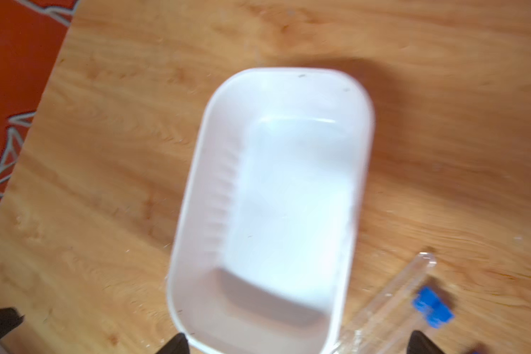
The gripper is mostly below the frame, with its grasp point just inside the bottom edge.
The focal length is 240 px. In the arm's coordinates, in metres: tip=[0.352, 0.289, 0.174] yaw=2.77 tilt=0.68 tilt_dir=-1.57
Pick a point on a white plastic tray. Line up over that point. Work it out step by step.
White plastic tray: at (262, 254)
Where the gripper would land: (336, 298)
Error right in the image ~ -0.093 m
Error up in the image ~ 0.030 m
Image right, in the arm's axes = (cos(yaw), sin(yaw)) = (cos(2.77), sin(2.77)) = (-0.932, 0.363)
Image up, in the arm's axes = (-sin(yaw), cos(yaw)) = (-0.363, -0.932)
Move = error right * image right + error up * image up = -0.093 * (-0.932, 0.363) + 0.030 * (-0.363, -0.932) = (0.076, -0.062) m
Goal = tip + move = (0.352, 0.289) + (0.076, -0.062) = (0.428, 0.227) m
Length of the move = sqrt(0.076**2 + (-0.062)**2) = 0.098 m
Lined up before moving (within 0.02 m)? 0.098 >= 0.02, so no
